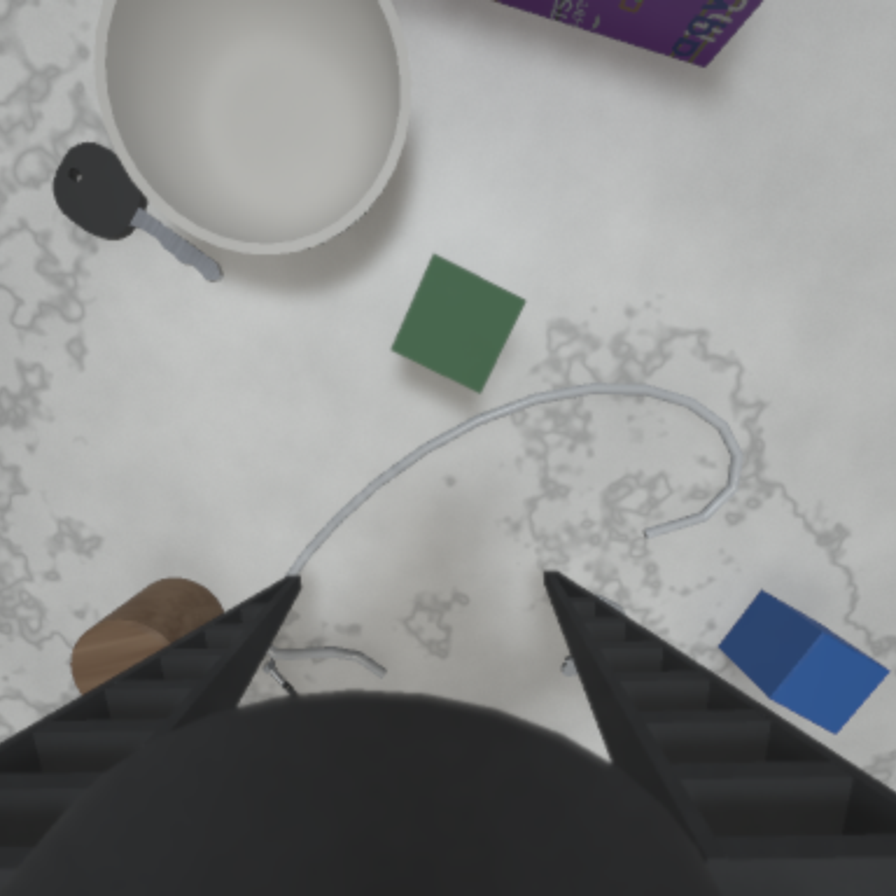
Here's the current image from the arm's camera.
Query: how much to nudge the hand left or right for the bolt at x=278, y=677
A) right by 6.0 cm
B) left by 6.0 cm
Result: B
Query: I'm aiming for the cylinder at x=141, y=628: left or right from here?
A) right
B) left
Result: B
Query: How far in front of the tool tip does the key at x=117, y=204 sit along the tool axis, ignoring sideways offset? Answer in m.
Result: 0.018 m
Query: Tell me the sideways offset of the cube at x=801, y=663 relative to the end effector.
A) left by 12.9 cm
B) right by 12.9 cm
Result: B
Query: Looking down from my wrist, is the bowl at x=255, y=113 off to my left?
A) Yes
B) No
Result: A
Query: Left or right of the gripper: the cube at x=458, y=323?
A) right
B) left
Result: A
